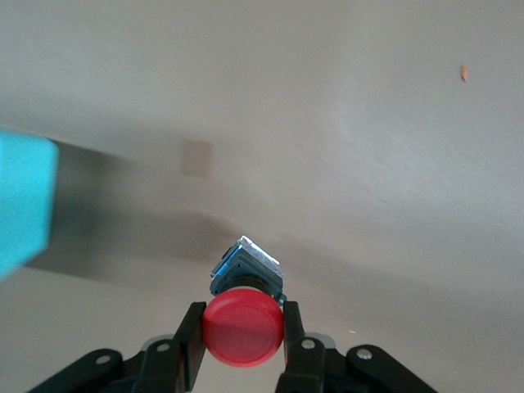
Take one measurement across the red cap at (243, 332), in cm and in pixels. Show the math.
Actual size ≈ 3.6 cm
Edge pixels: (243, 288), (243, 367)
Apparent size = 367 - 288 = 79 px
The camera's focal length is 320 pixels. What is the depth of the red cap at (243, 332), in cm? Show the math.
Distance from the camera = focal length × actual size / apparent size = 320 × 3.6 / 79 = 14.6 cm
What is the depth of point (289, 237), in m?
0.277
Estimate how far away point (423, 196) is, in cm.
27.6
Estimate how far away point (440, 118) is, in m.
0.265
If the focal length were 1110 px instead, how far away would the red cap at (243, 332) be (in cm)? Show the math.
Distance from the camera = focal length × actual size / apparent size = 1110 × 3.6 / 79 = 50.6 cm
